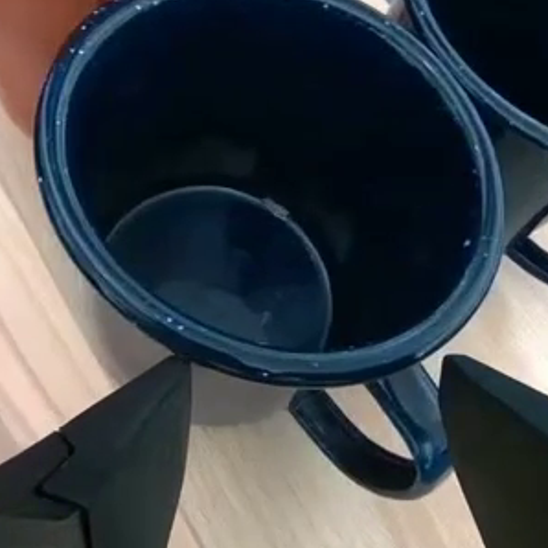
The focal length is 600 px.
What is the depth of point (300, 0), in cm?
15.1
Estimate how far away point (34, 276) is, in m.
0.340
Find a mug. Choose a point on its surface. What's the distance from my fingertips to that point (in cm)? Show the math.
Where the fingertips would meet: pixel (330, 379), depth ≈ 10.9 cm
Mug: pixel (271, 190), depth ≈ 20.5 cm
Ahead = object depth − fingertip depth = 20.5 − 10.9 = 9.6 cm
Right of the fingertips ≈ -1.1 cm
Down from the fingertips ≈ -4.8 cm
Total distance = √(ahead² + right² + down²) = √(9.6² + (-1.1)² + (-4.8)²) = 10.8 cm
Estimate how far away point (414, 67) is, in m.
0.151
